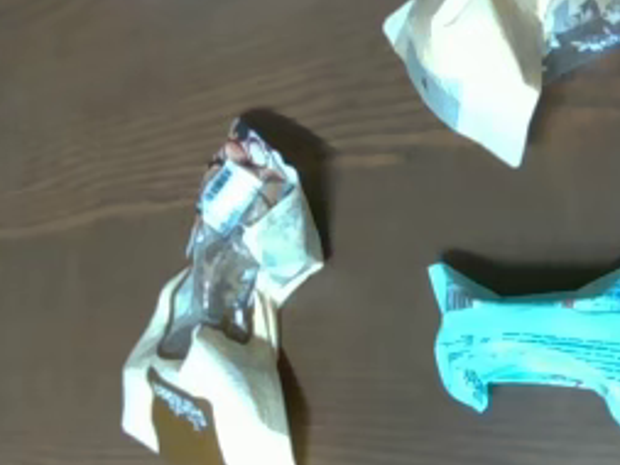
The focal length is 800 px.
depth at the spot at (381, 128) (mm): 487
camera range gap the spot at (231, 50) over the spot at (408, 148) (mm): 86
measured depth of the spot at (410, 407) (mm): 453
farther from viewpoint the spot at (55, 177) vs the spot at (425, 302): spot at (55, 177)
